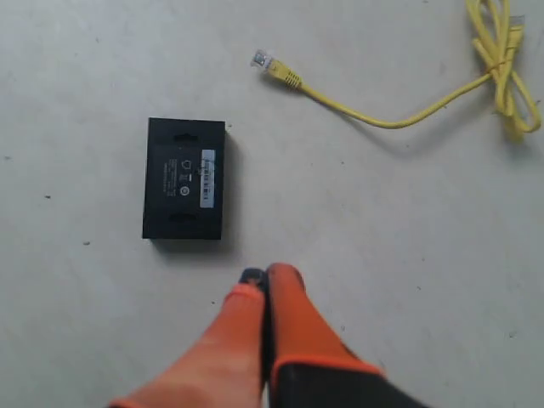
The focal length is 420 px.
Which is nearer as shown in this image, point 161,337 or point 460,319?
point 161,337

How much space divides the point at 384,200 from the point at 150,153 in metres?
0.175

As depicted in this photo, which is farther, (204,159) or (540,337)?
(540,337)

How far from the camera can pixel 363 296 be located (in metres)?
0.312

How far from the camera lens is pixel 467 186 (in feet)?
1.081

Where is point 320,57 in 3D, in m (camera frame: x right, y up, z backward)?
(0.039, 0.101, -0.330)

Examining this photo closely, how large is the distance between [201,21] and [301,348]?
0.978 feet

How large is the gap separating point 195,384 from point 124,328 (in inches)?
10.11

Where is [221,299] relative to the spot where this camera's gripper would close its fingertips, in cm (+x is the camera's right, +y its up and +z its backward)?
(-3.5, -4.9, -18.1)

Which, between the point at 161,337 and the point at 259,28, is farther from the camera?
the point at 259,28

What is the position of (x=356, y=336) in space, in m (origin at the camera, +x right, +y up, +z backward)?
(0.063, -0.110, -0.309)

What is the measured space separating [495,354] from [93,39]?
382 mm

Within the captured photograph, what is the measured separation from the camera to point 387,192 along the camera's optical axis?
32.2 centimetres

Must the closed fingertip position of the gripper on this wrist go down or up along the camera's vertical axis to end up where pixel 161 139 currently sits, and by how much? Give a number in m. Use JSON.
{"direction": "up", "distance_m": 0.064}

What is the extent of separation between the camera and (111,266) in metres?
0.296

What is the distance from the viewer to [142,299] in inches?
11.66

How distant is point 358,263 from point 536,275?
5.58 inches

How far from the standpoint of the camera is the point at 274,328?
91 millimetres

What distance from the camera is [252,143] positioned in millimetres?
315

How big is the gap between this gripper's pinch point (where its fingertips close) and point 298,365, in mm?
50

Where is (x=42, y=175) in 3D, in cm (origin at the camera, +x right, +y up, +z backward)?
(-16.0, 0.8, -29.7)

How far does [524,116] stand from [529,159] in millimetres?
35

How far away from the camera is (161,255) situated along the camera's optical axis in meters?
0.300

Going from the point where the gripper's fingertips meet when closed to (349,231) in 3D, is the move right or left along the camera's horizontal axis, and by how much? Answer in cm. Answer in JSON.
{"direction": "right", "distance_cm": 6.0}

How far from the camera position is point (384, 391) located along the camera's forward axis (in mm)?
64
